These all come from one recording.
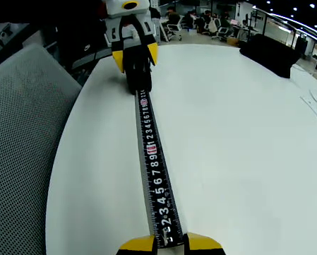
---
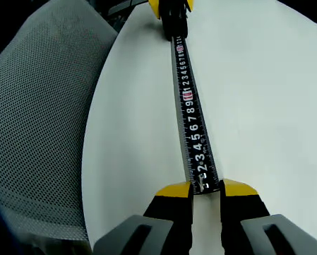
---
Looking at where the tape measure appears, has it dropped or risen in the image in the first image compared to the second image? Dropped
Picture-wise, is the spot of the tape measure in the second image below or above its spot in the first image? Above
